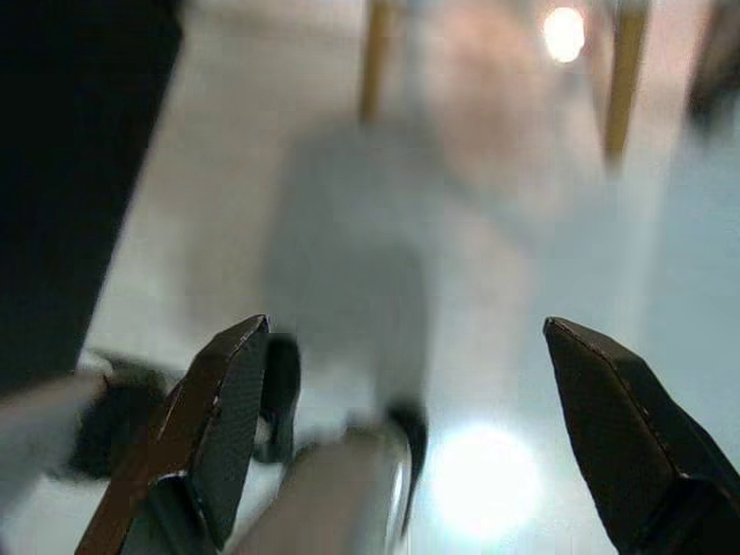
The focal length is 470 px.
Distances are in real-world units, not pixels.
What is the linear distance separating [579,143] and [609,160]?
0.042m

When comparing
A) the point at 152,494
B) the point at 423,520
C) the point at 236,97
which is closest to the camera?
the point at 152,494

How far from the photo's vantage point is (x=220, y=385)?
0.080 meters

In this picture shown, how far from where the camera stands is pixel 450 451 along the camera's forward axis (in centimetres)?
56.5

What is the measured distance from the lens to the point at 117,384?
36.4 cm

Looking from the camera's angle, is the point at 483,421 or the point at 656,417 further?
the point at 483,421

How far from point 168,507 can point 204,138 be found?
2.644 ft

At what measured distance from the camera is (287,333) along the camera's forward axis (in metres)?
0.658

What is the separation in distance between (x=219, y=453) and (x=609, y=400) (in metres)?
0.068

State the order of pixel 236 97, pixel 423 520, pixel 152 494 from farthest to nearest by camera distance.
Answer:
pixel 236 97
pixel 423 520
pixel 152 494

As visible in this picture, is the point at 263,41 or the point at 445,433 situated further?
the point at 263,41

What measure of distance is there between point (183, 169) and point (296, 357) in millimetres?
390

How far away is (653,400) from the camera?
0.077 m

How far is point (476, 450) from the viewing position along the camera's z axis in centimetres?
56.1

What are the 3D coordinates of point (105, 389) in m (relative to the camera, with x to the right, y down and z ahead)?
(-0.204, 0.091, 0.359)

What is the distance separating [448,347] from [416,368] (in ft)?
0.155

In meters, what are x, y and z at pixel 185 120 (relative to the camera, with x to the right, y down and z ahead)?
(-0.314, -0.257, 0.795)

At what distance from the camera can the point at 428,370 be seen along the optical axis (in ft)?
1.920

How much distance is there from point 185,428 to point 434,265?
0.549 meters

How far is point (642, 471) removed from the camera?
7.3cm

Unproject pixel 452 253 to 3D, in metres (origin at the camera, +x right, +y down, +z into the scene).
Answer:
(0.107, -0.023, 0.607)

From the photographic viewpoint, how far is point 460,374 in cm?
57.7
